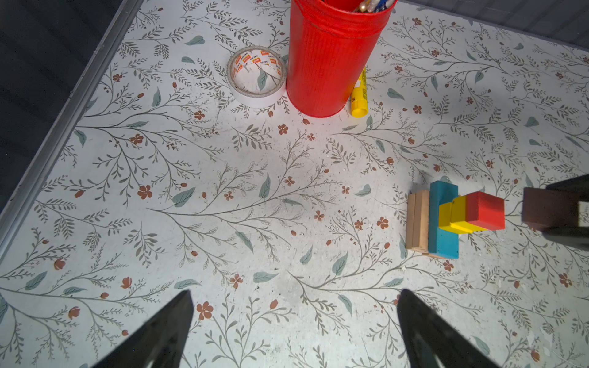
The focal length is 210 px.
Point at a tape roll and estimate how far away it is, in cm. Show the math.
Position in the image: (256, 70)
Opposite edges: (249, 46), (264, 107)
Size in the image = √((264 - 249)² + (107 - 46)²) = 63 px
Physical size ≈ 9.7 cm
Distance = focal length · physical size / size in the image = 210 · 9.7 / 63 = 32.3 cm
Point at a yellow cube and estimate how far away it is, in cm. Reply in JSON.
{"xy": [459, 203], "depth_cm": 23.7}
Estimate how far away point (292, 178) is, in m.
0.303
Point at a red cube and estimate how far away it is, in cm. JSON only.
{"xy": [485, 206], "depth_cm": 21.3}
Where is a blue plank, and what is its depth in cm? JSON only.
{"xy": [442, 240], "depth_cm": 25.4}
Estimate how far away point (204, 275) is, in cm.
25.9
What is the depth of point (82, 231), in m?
0.259
